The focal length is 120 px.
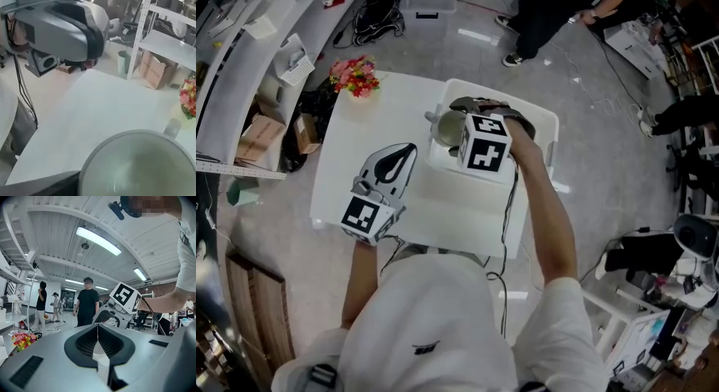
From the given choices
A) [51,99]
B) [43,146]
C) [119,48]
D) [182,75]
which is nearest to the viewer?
[43,146]

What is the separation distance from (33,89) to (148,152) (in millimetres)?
1944

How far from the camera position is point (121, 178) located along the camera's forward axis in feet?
0.210

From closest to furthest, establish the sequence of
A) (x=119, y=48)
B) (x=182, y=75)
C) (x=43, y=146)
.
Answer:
(x=43, y=146), (x=182, y=75), (x=119, y=48)

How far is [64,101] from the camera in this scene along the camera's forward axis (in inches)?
20.45

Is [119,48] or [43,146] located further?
[119,48]

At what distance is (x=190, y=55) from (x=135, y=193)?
1.500 metres

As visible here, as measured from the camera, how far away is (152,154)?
62 mm

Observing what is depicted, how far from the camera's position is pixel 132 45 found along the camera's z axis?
186.6 cm

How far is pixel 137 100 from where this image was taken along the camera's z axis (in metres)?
0.510

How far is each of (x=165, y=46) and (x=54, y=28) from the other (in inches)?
54.47

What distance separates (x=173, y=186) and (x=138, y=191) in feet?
0.072

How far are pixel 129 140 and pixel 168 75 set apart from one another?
1441 millimetres

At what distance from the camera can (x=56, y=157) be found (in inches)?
14.98

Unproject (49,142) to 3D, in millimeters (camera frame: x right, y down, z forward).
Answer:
(-171, 144, 411)

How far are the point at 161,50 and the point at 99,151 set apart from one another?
127.6 centimetres

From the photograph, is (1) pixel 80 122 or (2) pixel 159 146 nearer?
(2) pixel 159 146

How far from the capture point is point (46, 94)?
1689 millimetres

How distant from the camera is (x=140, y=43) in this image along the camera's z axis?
1.136 metres

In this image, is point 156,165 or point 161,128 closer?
point 156,165

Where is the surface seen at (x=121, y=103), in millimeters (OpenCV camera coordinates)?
(96, 24, 501)

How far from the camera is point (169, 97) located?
51.4 centimetres

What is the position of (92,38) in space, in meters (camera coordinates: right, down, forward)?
(-0.006, -0.044, 0.092)
